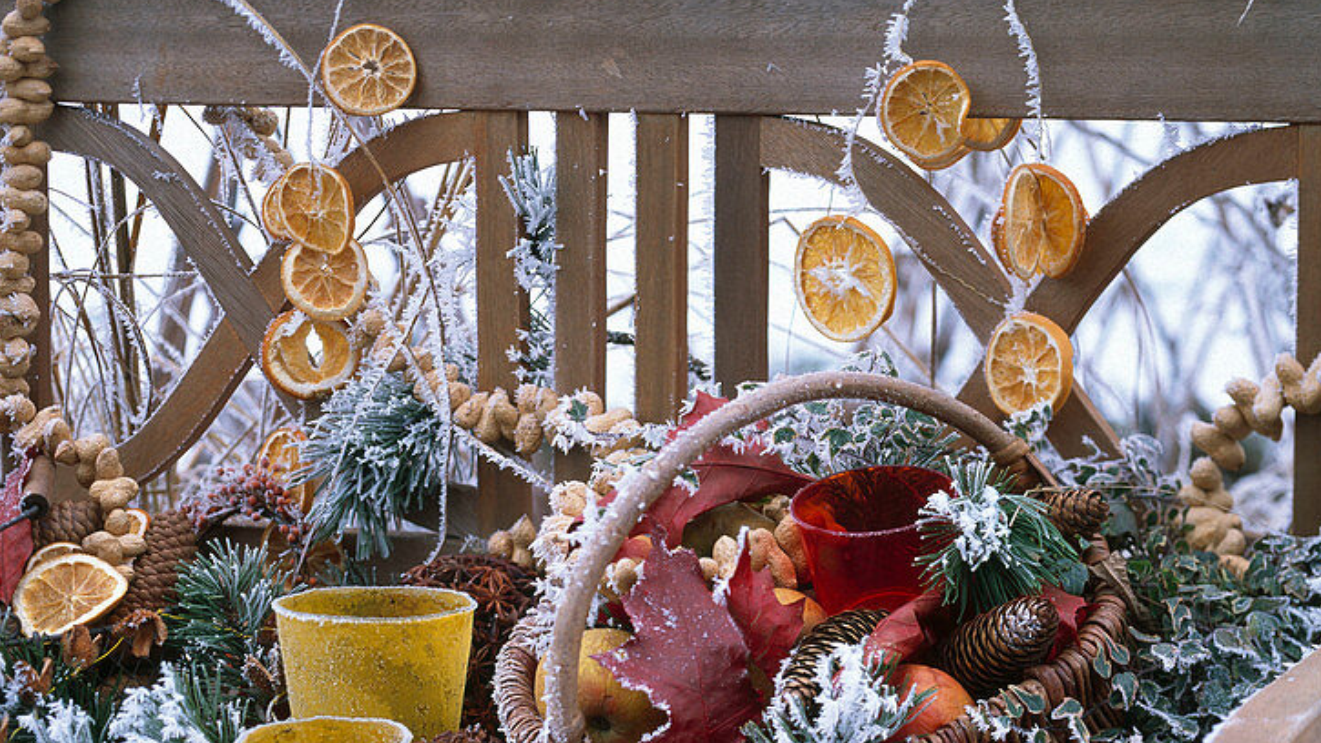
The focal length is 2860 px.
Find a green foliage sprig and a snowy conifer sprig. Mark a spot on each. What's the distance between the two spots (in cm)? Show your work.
Green foliage sprig: pixel (372, 461), depth ≈ 188.2 cm
Snowy conifer sprig: pixel (534, 259), depth ≈ 191.4 cm
Difference across the image ≈ 17.3 cm
Depth difference = 191.4 - 188.2 = 3.2 cm
Straight-line distance = √(difference across the image² + depth difference²) = √(17.3² + 3.2²) = 17.6 cm
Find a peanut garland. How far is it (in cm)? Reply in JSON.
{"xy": [6, 295], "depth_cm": 202.7}
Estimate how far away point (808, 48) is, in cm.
181.6
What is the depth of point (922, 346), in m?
2.24
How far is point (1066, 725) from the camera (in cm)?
145.5
